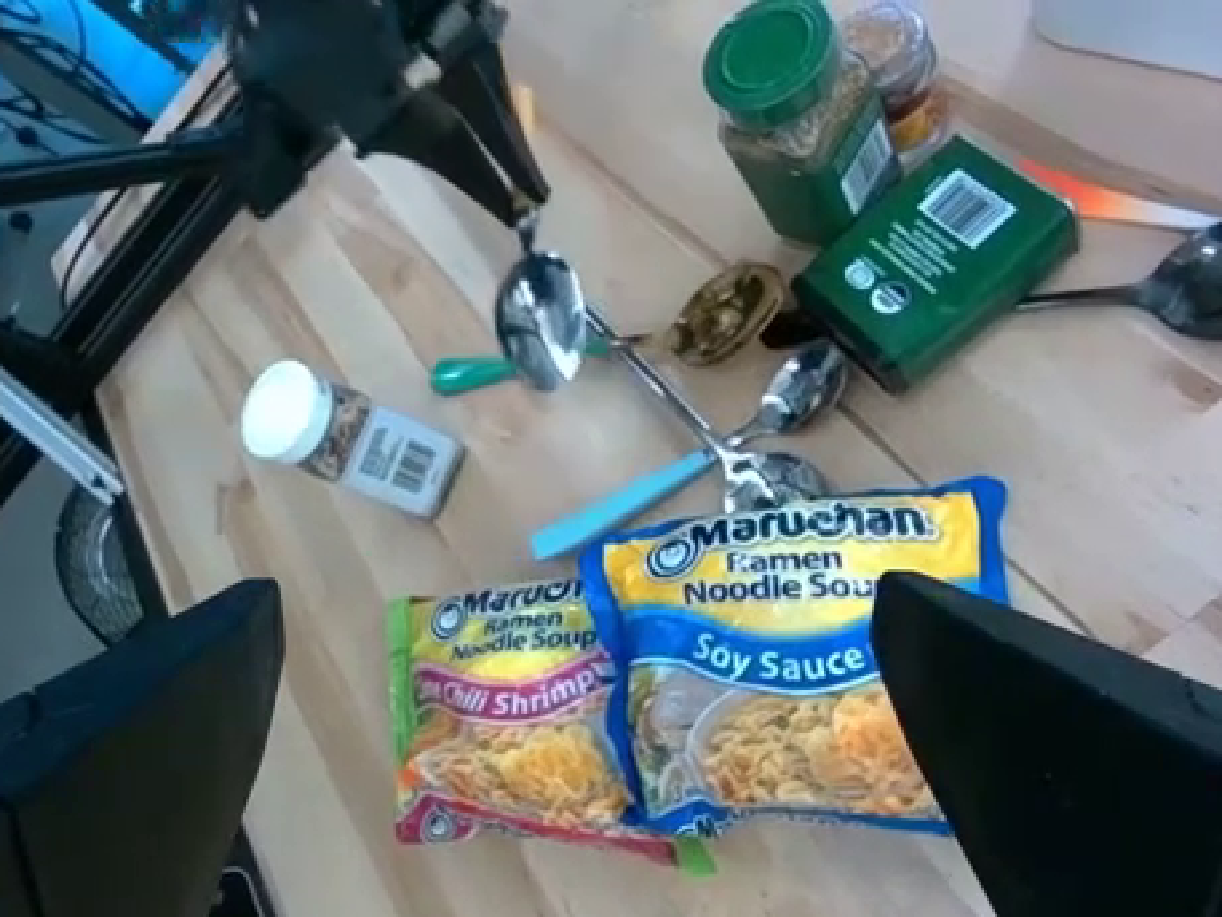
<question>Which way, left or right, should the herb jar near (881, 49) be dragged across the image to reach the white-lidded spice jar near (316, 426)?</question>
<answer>Left.</answer>
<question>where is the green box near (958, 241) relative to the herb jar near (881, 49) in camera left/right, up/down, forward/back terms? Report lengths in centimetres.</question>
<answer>2.3cm right, 7.5cm down, 1.1cm back.</answer>
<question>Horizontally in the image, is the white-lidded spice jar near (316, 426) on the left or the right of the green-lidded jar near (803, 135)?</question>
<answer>Left.</answer>
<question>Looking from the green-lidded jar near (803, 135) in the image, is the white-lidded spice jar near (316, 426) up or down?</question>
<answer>Down.</answer>
